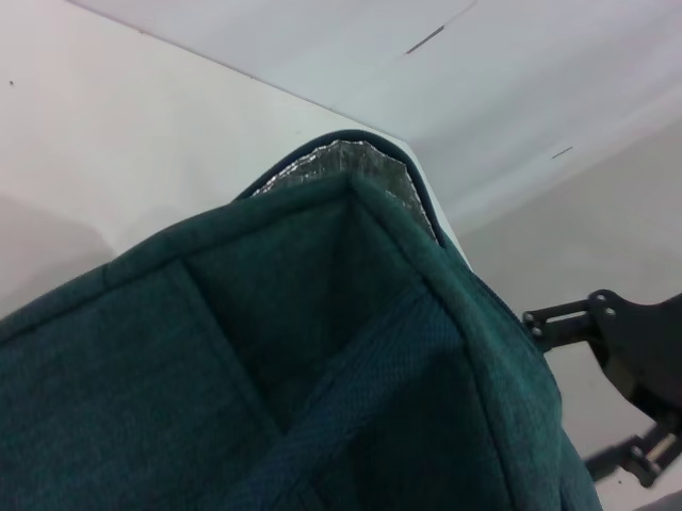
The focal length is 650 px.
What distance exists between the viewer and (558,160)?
1.264 metres

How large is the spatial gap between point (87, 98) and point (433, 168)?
0.704 m

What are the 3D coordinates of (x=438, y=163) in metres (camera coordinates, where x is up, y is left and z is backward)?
(0.146, -0.161, -0.998)

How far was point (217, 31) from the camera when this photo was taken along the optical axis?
19.30 inches

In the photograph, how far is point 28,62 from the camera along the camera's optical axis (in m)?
0.348

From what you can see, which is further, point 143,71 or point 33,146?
point 143,71

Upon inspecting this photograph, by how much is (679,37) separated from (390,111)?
0.428 metres

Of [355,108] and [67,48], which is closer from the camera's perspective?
[67,48]

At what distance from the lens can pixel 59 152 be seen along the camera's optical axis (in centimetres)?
33.6

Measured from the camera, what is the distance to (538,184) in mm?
1393

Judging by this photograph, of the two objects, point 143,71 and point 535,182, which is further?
point 535,182

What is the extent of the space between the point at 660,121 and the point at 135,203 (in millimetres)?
1188

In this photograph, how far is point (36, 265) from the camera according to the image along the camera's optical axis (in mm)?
292

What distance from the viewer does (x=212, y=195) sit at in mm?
440

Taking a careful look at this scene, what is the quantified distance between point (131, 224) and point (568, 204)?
1258 millimetres

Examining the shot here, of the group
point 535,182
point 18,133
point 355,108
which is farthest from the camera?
point 535,182

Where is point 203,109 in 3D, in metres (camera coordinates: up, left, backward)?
(0.111, 0.097, -0.483)

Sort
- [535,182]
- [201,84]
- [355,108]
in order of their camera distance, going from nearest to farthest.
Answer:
[201,84]
[355,108]
[535,182]

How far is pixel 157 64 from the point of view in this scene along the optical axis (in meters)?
0.457

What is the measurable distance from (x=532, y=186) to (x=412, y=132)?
24.78 inches

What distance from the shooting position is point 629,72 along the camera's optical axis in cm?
92.8

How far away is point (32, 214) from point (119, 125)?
10.6 cm

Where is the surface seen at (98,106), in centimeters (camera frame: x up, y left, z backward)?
(8.8, 13.7, -38.1)
